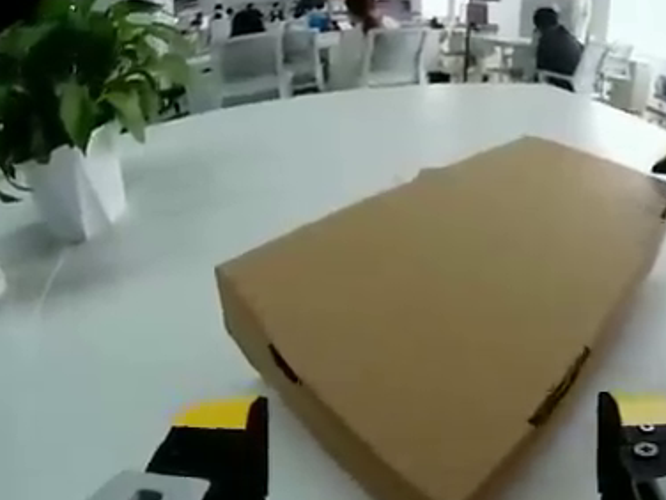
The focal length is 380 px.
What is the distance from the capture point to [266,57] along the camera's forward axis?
2.108 metres

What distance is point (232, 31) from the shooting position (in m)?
2.105

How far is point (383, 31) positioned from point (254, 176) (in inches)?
72.39

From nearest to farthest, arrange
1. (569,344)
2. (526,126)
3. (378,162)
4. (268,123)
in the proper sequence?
(569,344) → (378,162) → (526,126) → (268,123)

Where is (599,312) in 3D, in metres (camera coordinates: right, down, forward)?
(0.105, 0.027, 0.122)

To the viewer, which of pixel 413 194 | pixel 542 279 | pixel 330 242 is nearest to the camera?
pixel 542 279

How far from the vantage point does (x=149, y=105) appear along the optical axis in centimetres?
45.3

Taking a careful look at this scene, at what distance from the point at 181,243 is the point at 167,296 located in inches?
3.35

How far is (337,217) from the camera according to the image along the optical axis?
0.674ft

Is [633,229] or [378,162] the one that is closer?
[633,229]

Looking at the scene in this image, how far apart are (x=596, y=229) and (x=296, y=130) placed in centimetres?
57.9

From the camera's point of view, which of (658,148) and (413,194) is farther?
(658,148)

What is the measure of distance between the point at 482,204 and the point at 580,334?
0.104m

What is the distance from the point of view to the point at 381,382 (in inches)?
4.64

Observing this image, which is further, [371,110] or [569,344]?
[371,110]

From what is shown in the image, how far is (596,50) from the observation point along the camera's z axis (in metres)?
2.079

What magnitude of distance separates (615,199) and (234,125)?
0.725 meters

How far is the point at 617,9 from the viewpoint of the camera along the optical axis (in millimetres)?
3348

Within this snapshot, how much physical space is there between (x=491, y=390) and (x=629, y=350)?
0.592 feet

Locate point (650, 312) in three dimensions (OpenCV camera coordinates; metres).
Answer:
(0.246, 0.055, 0.216)

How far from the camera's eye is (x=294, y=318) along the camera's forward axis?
14.8 centimetres

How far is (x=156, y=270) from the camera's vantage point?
350mm

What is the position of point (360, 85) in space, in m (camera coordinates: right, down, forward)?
(0.129, -0.974, 2.100)
